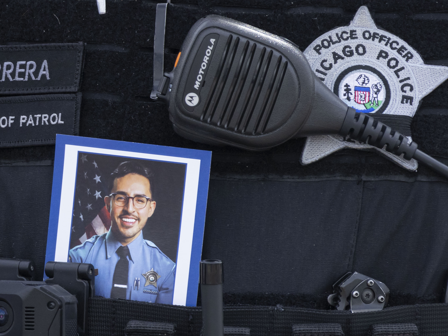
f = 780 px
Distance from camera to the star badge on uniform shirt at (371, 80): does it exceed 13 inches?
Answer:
Yes.
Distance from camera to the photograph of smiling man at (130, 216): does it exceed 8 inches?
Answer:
Yes.
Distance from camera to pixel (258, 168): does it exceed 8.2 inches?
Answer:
Yes.
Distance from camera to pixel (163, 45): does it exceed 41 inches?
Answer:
No.
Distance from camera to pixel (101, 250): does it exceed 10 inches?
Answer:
Yes.
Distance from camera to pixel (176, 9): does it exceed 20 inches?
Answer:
No.
